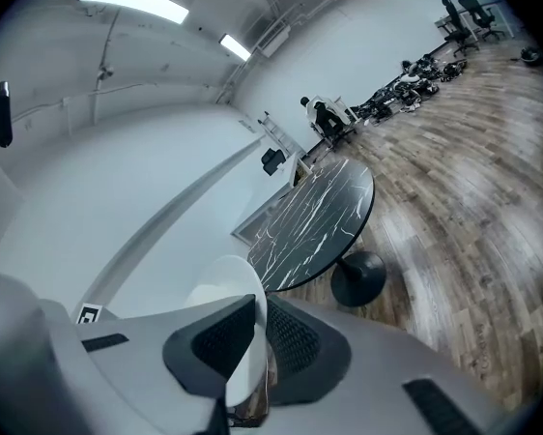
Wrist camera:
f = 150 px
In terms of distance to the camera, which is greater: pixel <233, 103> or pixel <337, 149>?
Pixel <233, 103>
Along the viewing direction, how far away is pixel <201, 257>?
1.32 metres
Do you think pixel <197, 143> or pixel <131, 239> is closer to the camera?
Pixel <131, 239>
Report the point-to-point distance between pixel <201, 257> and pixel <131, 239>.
0.66 metres
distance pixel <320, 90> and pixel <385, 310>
4.73 metres
